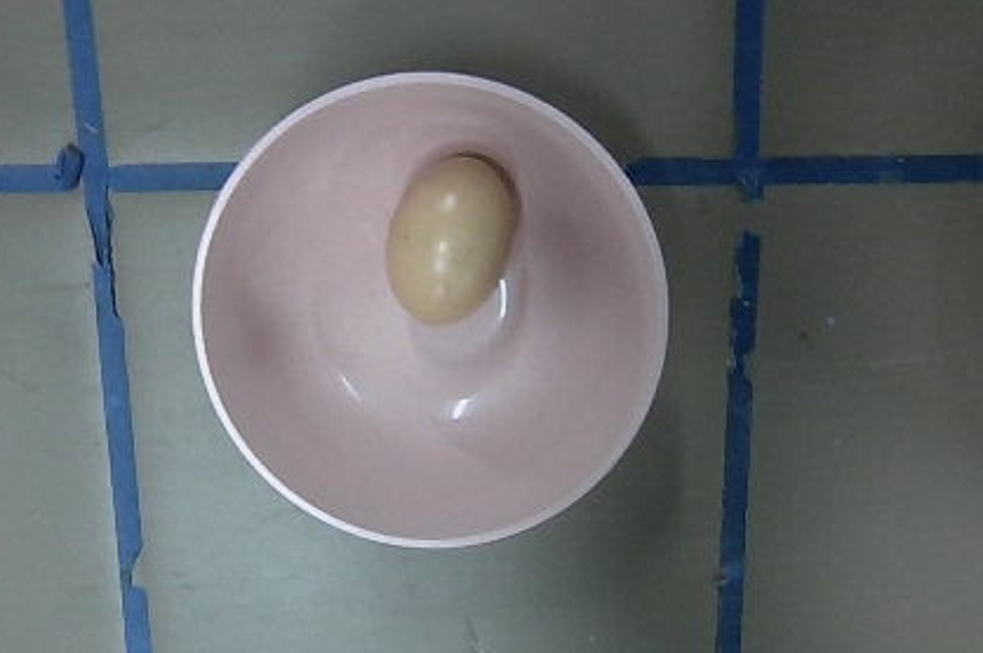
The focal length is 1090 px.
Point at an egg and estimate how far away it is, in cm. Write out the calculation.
Pixel: (455, 217)
Endpoints: (430, 323), (469, 156)
Apparent size = √((469 − 430)² + (323 − 156)²) = 171 px
Actual size ≈ 5.6 cm
Depth = focal length × actual size ÷ apparent size = 1090 × 5.6 ÷ 171 = 35.7 cm
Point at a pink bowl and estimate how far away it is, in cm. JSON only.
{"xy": [419, 435], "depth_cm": 39.8}
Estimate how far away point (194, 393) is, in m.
0.405
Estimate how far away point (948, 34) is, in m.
0.381
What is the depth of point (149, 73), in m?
0.381
